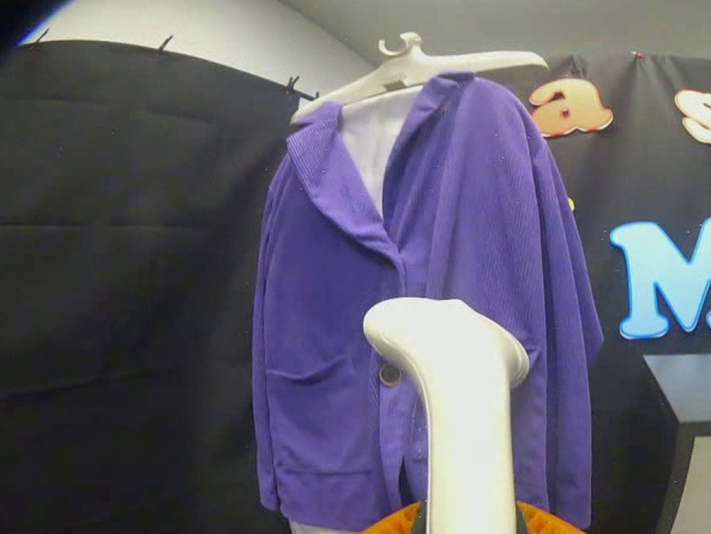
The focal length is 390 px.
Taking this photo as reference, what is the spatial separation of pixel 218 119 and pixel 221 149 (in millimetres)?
128

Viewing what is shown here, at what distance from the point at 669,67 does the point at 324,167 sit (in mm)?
1117

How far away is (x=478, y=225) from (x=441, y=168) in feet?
0.269

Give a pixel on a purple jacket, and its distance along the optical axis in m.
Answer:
[456,286], 0.345 m

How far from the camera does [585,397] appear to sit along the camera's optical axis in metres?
0.277

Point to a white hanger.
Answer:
(408, 71)

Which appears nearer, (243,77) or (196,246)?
(196,246)

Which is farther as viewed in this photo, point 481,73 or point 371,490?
point 481,73

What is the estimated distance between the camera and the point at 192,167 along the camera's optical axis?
999 mm

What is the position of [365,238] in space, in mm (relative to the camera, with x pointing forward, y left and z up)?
(377, -8, 32)

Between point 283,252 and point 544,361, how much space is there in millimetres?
319

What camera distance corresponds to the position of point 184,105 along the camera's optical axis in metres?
0.996

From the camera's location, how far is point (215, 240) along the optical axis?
101.2 centimetres

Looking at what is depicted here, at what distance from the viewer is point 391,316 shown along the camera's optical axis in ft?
0.561

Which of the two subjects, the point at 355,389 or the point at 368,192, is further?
the point at 368,192

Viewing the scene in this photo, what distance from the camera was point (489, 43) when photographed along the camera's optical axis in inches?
87.32

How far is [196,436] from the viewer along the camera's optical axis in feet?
2.740

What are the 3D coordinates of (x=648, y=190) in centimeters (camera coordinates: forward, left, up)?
(72.6, -65.6, 24.6)

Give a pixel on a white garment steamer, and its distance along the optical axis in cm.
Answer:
[463, 463], 10.6 cm

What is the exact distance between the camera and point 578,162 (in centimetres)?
84.6
